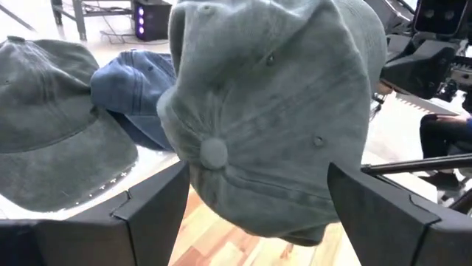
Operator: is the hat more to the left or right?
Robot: Left.
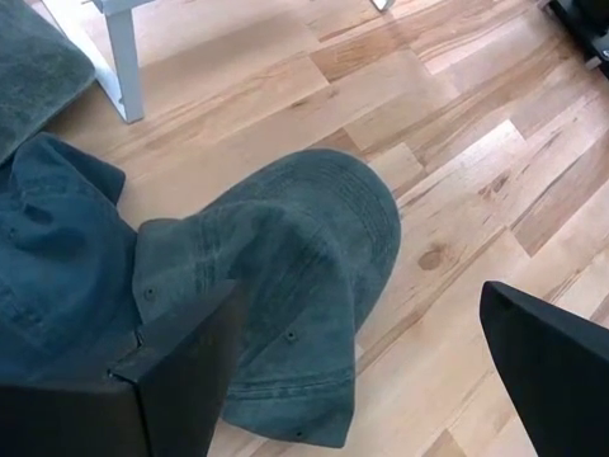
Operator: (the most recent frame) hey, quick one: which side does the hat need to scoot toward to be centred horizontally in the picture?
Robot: Right.
